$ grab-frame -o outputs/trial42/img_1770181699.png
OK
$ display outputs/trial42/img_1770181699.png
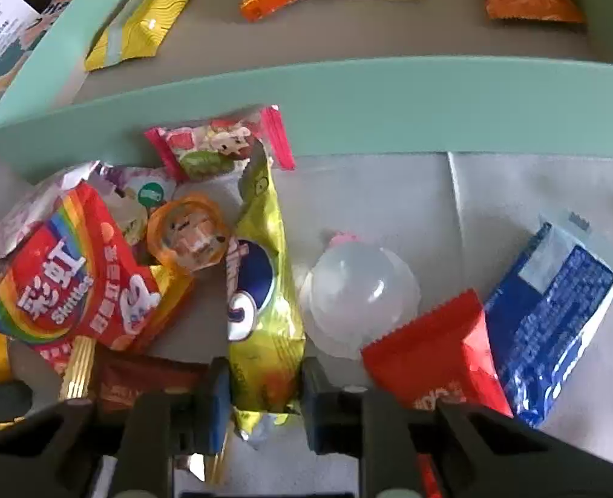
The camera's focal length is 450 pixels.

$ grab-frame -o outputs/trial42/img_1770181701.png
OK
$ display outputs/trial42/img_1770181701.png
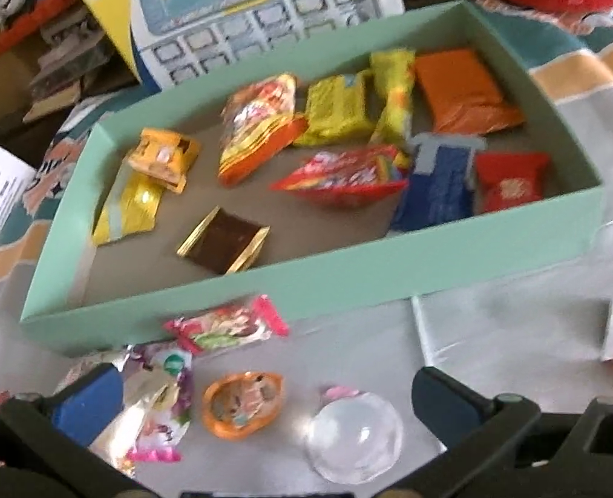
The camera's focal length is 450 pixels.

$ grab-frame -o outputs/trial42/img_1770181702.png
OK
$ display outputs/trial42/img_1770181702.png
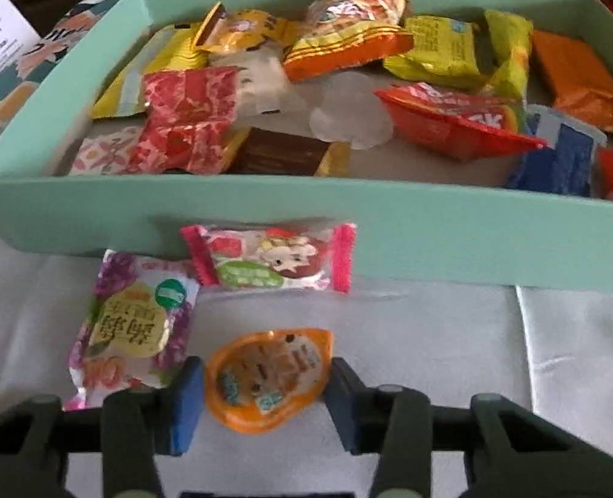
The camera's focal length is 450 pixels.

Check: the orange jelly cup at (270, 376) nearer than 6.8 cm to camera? no
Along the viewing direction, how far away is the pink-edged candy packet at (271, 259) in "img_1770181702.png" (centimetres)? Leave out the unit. 17.2
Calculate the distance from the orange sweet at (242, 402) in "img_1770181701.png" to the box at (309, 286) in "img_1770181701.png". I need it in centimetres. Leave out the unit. 7.4
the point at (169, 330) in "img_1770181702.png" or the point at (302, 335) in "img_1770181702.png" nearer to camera point at (302, 335) in "img_1770181702.png"
